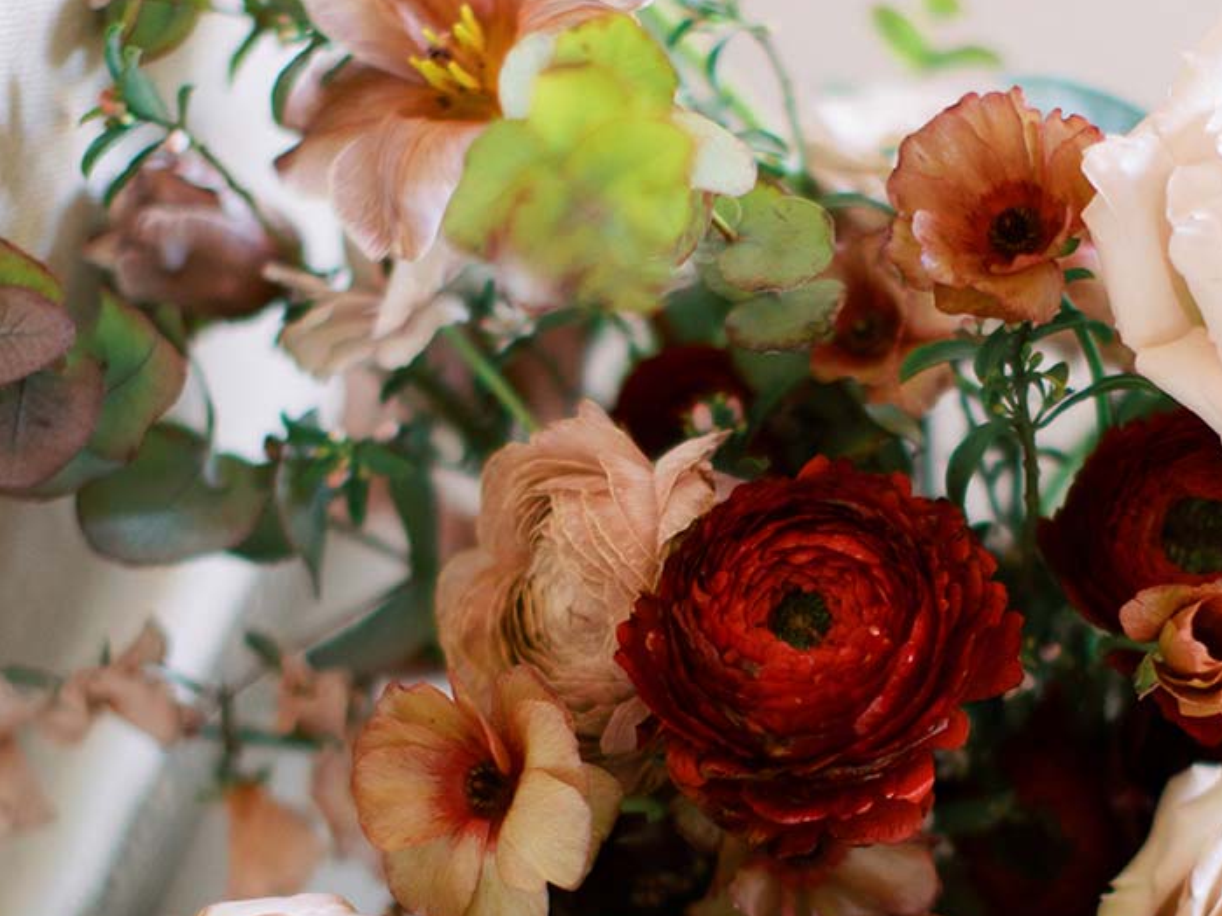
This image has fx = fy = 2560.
### So how far away from us is the peach lily flower seen at x=436, y=35 in this picture?
22.0 in.

### If you measured straight from the dark red ranunculus bloom seen at x=820, y=656 to the spot at pixel x=1180, y=551 with a ruler, what would you get?
Straight line: 3.7 in.

### Tell me the distance from the camera to the dark red ranunculus bloom seen at x=820, y=656.
The depth is 19.2 in.

### The spot at pixel x=467, y=39 is how far from the camera?
The camera is 21.9 in from the spot at pixel x=467, y=39.

### Need depth of the spot at pixel x=1180, y=551 from the camera.
Depth: 21.2 in.

### Determine whether the spot at pixel x=574, y=562 is positioned at a distance of less than 10 in from the camera. Reply YES or NO.
NO.

